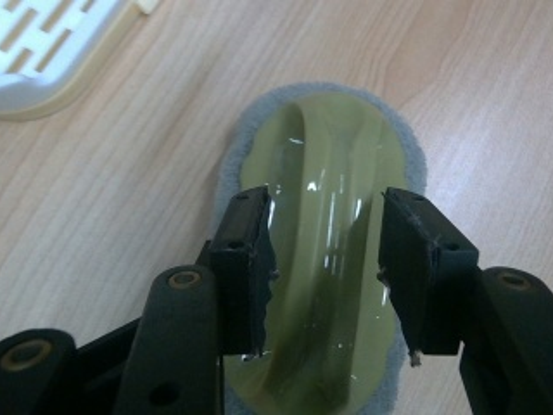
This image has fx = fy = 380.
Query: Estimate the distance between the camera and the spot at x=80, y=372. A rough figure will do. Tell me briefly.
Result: The spot at x=80, y=372 sits 0.06 m from the camera.
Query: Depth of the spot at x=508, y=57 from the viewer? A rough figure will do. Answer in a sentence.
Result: Along the camera's viewing axis, the spot at x=508, y=57 is 0.17 m out.
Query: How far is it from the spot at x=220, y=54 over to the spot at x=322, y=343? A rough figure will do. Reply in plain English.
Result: Straight-line distance, the spot at x=220, y=54 to the spot at x=322, y=343: 0.13 m.
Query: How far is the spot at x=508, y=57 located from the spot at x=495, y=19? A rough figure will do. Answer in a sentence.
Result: Measured point to point, the spot at x=508, y=57 and the spot at x=495, y=19 are 0.02 m apart.
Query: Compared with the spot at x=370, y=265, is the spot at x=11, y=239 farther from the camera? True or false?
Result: true
